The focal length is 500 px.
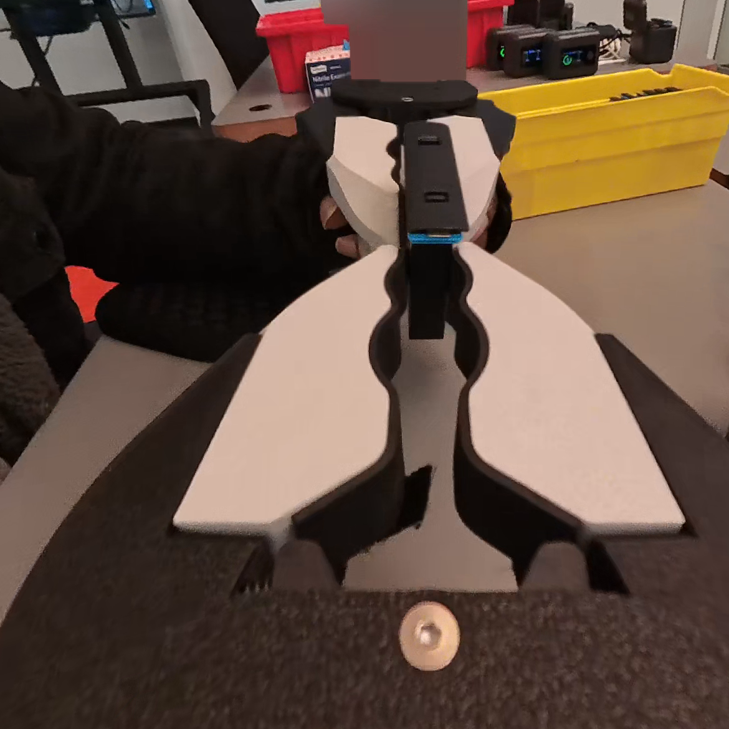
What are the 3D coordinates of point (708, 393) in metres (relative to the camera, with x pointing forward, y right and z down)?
(0.268, 0.197, 0.016)

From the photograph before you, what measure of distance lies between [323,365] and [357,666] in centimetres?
4.7

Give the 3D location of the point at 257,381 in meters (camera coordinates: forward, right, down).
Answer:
(0.089, -0.017, 0.002)

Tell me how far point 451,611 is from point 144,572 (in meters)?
0.036

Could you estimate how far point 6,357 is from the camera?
0.320m

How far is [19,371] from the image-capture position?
1.082ft

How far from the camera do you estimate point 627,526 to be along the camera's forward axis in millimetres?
64

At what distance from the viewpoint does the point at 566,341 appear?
9.0 centimetres

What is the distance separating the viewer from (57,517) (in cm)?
29.8

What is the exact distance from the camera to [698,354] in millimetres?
292

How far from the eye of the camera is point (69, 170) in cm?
37.7

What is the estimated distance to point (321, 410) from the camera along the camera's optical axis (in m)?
0.083

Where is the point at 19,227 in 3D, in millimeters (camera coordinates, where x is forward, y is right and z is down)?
(335, -212, -90)

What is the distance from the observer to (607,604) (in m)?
0.054

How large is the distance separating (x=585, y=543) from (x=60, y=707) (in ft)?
0.187
